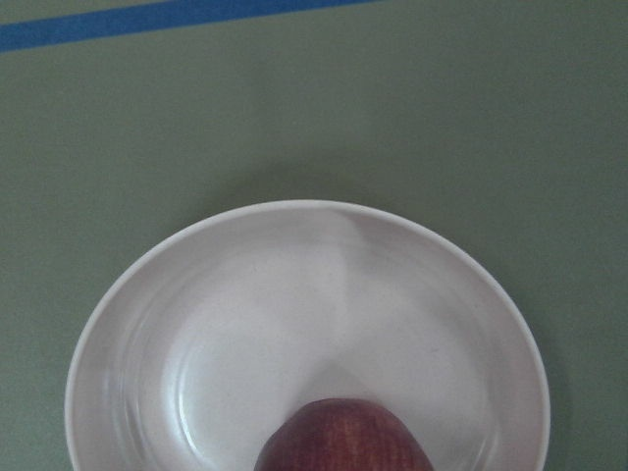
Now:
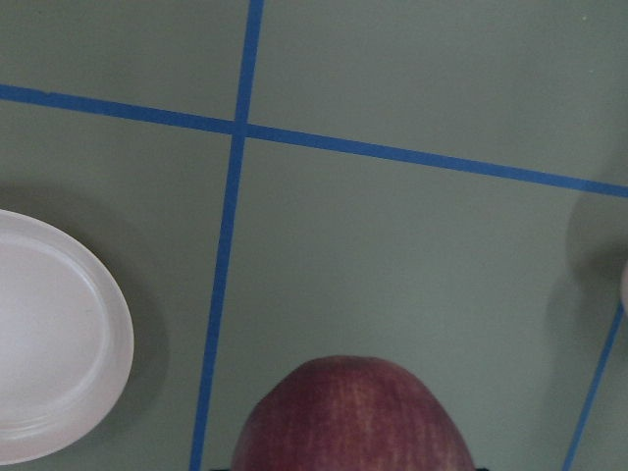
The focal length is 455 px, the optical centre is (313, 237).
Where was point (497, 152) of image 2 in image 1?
out of view
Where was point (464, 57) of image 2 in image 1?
out of view
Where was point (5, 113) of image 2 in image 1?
[250, 36]
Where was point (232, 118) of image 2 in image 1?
out of view
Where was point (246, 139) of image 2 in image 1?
out of view
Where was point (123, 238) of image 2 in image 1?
[469, 211]
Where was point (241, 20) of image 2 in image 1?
out of view
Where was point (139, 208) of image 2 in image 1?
[491, 149]
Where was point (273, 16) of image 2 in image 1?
out of view
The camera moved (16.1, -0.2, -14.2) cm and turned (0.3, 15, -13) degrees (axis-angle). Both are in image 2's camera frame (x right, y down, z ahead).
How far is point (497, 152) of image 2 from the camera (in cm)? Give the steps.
Match in image 1: out of view, so can't triangulate
Depth by eye ≈ 39.3 cm
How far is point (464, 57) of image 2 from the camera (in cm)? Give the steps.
Match in image 1: out of view, so can't triangulate
Depth by eye ≈ 36.7 cm
